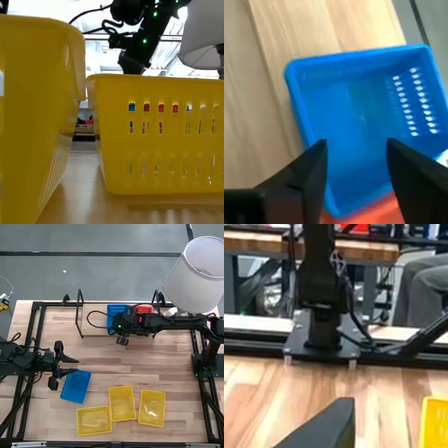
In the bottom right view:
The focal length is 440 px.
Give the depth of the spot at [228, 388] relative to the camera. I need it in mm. Around 665mm.
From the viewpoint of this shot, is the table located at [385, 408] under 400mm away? no
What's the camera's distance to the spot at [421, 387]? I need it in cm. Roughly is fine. About 69cm from the camera.
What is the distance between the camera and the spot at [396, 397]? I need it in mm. I'd say 656mm.
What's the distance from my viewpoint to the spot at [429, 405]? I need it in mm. Roughly 549mm from the viewpoint.
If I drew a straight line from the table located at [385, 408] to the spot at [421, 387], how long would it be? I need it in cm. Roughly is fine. The distance is about 9cm.
